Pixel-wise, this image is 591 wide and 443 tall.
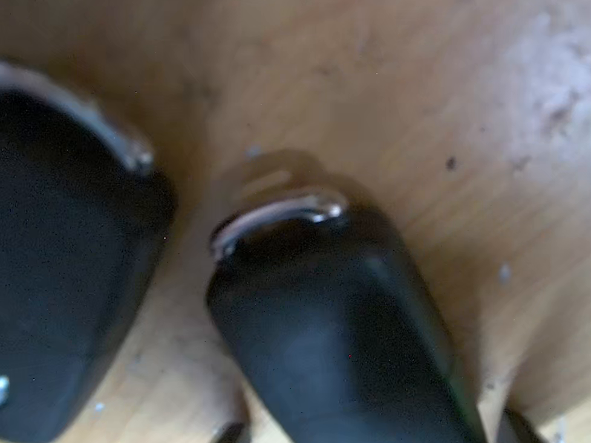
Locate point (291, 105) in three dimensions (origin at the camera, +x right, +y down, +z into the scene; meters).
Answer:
(0.000, -0.015, 0.056)

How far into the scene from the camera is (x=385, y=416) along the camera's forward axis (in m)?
0.071

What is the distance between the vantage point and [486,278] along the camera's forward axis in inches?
2.53

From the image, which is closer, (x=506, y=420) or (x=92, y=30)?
(x=92, y=30)

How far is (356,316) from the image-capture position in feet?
0.200

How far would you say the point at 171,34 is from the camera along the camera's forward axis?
0.054m

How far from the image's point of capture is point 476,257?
6.3 cm

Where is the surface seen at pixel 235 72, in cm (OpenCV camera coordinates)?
(-0.7, -1.8, 5.5)

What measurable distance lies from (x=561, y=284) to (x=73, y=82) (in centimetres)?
7.9

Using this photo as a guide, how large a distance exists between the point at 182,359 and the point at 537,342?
0.068 meters

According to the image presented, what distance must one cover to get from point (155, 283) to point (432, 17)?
0.060 m

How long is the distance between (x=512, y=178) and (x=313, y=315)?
0.116ft

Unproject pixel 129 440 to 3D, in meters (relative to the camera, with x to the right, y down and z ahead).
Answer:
(-0.037, 0.047, 0.104)

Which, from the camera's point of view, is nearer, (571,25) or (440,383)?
(571,25)

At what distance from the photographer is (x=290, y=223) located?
6.4 centimetres

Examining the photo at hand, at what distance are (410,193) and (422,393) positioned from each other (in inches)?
1.27

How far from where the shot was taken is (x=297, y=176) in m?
0.061

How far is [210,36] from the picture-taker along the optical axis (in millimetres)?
53

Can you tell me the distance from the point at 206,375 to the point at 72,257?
0.040 meters

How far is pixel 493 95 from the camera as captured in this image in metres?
0.051
